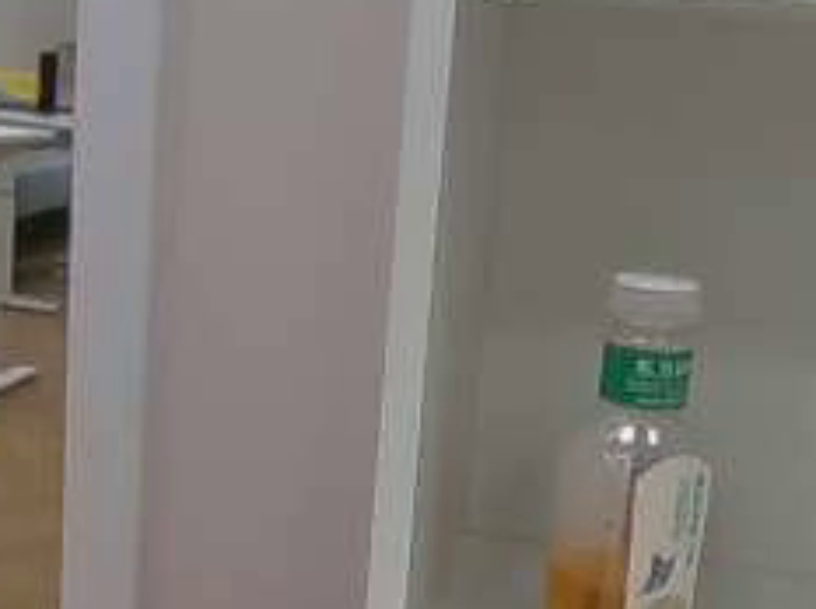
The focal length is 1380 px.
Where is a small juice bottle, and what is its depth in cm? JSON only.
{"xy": [632, 484], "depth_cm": 61.2}
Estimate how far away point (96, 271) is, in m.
0.865
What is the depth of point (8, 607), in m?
2.532
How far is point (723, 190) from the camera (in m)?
0.805
